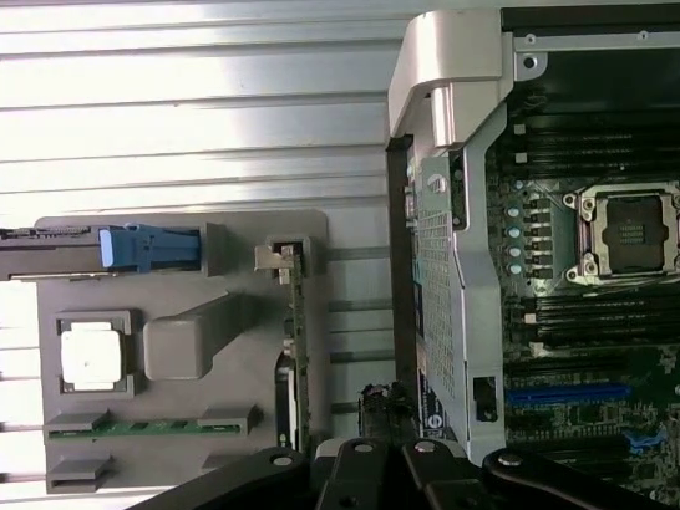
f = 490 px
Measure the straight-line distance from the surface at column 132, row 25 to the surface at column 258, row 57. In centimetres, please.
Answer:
9.9 centimetres
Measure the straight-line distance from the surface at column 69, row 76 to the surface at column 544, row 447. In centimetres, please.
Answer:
45.8 centimetres
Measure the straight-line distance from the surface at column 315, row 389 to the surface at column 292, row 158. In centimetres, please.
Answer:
17.8 centimetres
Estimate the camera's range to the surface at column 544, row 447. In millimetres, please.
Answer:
359 millimetres
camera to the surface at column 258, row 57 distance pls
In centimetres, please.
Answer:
37.6 centimetres
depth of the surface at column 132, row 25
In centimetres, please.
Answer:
37.9 centimetres
